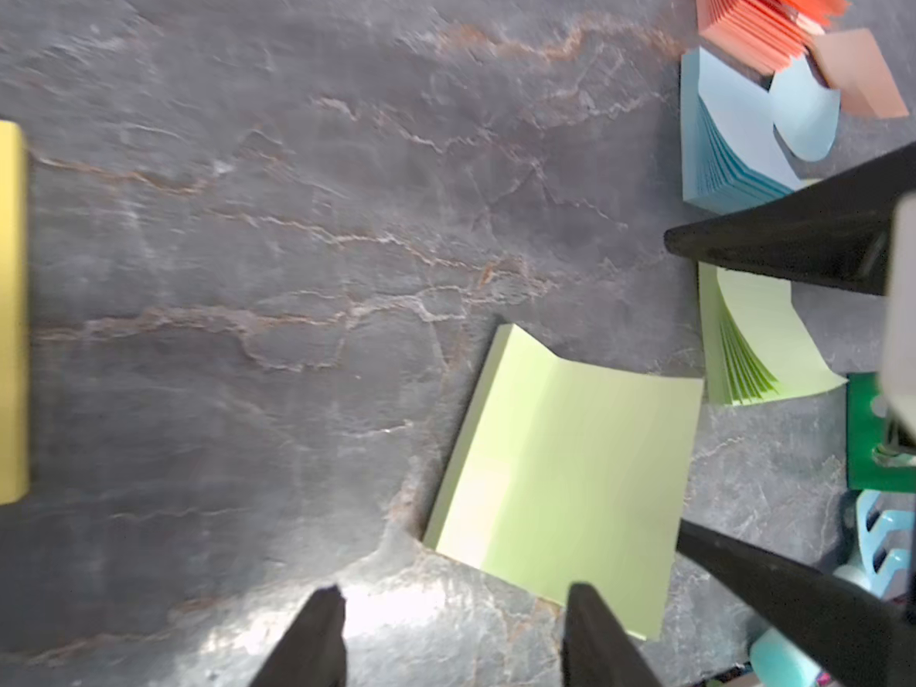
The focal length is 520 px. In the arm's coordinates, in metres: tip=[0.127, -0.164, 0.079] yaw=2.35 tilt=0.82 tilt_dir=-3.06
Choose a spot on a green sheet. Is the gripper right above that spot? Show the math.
Green sheet: at (763, 360)
Spot straight below the gripper: (310, 534)
Offset right in the picture ≈ 0.208 m
Offset up in the picture ≈ 0.050 m
Picture right, in the arm's axes = (cos(yaw), sin(yaw)) = (cos(2.35), sin(2.35)) = (-0.703, 0.711)
Picture up, in the arm's axes = (-sin(yaw), cos(yaw)) = (-0.711, -0.703)
Move = offset right × picture right + offset up × picture up = 0.208 × (-0.703, 0.711) + 0.050 × (-0.711, -0.703) = (-0.182, 0.113) m
Target = tip + move = (0.127, -0.164) + (-0.182, 0.113) = (-0.055, -0.051) m
Length of the move = √((-0.182)² + 0.113²) = 0.214 m
Lined up (within 0.02 m)? 0.214 ≥ 0.02, so no
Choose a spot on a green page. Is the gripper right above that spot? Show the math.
Green page: at (567, 470)
Spot straight below the gripper: (310, 534)
Offset right in the picture ≈ 0.081 m
Offset up in the picture ≈ 0.013 m
Picture right, in the arm's axes = (cos(yaw), sin(yaw)) = (cos(2.35), sin(2.35)) = (-0.703, 0.711)
Picture up, in the arm's axes = (-sin(yaw), cos(yaw)) = (-0.711, -0.703)
Move = offset right × picture right + offset up × picture up = 0.081 × (-0.703, 0.711) + 0.013 × (-0.711, -0.703) = (-0.066, 0.048) m
Target = tip + move = (0.127, -0.164) + (-0.066, 0.048) = (0.061, -0.116) m
Length of the move = √((-0.066)² + 0.048²) = 0.082 m
Lined up (within 0.02 m)? 0.082 ≥ 0.02, so no
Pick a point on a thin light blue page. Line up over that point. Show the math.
Thin light blue page: at (804, 106)
Spot straight below the gripper: (310, 534)
Offset right in the picture ≈ 0.335 m
Offset up in the picture ≈ 0.216 m
Picture right, in the arm's axes = (cos(yaw), sin(yaw)) = (cos(2.35), sin(2.35)) = (-0.703, 0.711)
Picture up, in the arm's axes = (-sin(yaw), cos(yaw)) = (-0.711, -0.703)
Move = offset right × picture right + offset up × picture up = 0.335 × (-0.703, 0.711) + 0.216 × (-0.711, -0.703) = (-0.389, 0.086) m
Target = tip + move = (0.127, -0.164) + (-0.389, 0.086) = (-0.262, -0.078) m
Length of the move = √((-0.389)² + 0.086²) = 0.398 m
Lined up before the move (within 0.02 m)? 0.398 ≥ 0.02, so no
